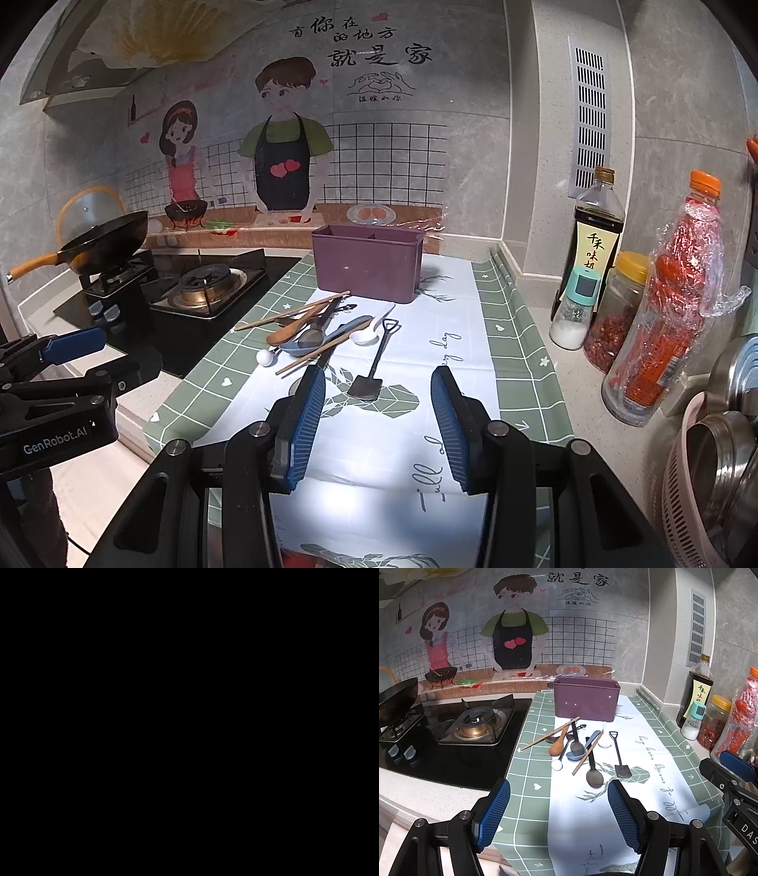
<question>Camera-wise, the purple plastic box located at (586, 700) or the cloth located at (530, 798), which is closer? Reply in plain English.</question>
<answer>Comparing the purple plastic box located at (586, 700) and the cloth located at (530, 798), the smaller distance from the camera belongs to the cloth.</answer>
<question>How far into the scene is the spot at pixel (586, 608), counting from the camera? Reply in plain English.</question>
<answer>The distance from the camera to the spot at pixel (586, 608) comes out to 53.2 centimeters.</answer>
<question>Distance of the black stove located at (448, 737) from camera < 80 centimeters? True or false?</question>
<answer>True.</answer>
<question>In terms of distance from the camera, by what margin does the spot at pixel (550, 654) exceed the spot at pixel (468, 779)? Reply in plain English.</question>
<answer>Along the viewing axis, the spot at pixel (550, 654) lies beyond the spot at pixel (468, 779) by 34.3 centimeters.</answer>
<question>Which of these two is further from the camera: the spot at pixel (601, 846), the spot at pixel (515, 722)? Reply in plain English.</question>
<answer>In this photo, of the spot at pixel (601, 846) and the spot at pixel (515, 722), the more distant one is the spot at pixel (515, 722).</answer>
<question>Estimate the distance from the camera to the spot at pixel (570, 871). Reply in plain English.</question>
<answer>The range from the camera to the spot at pixel (570, 871) is 22.2 centimeters.</answer>
<question>camera to the spot at pixel (469, 754) distance pls
Reply in plain English.</question>
<answer>The image puts the spot at pixel (469, 754) at a depth of 34.6 centimeters.</answer>
<question>Between the purple plastic box located at (586, 700) and the black stove located at (448, 737), what's the distance? Reply in plain English.</question>
<answer>The straight-line distance between the purple plastic box located at (586, 700) and the black stove located at (448, 737) is 41.0 centimeters.</answer>
